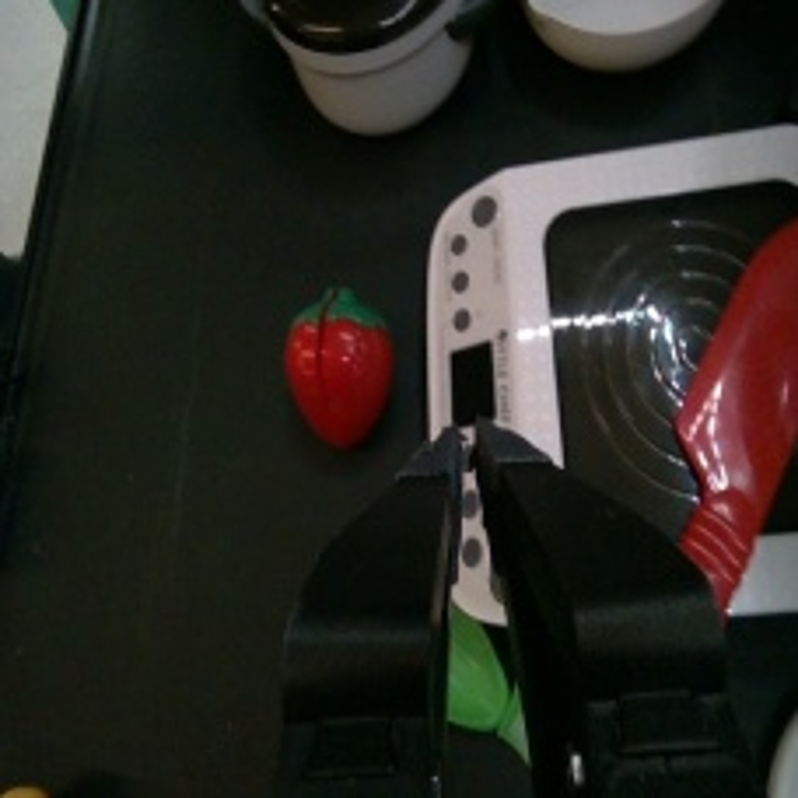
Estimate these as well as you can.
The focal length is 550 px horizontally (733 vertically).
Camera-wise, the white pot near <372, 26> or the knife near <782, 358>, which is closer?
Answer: Looks like the knife.
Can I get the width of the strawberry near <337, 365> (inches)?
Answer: Probably around 1.9 in.
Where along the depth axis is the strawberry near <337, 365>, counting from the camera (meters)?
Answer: It's 0.232 m away.
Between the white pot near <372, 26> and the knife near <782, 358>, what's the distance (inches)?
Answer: The distance is about 8.3 in.
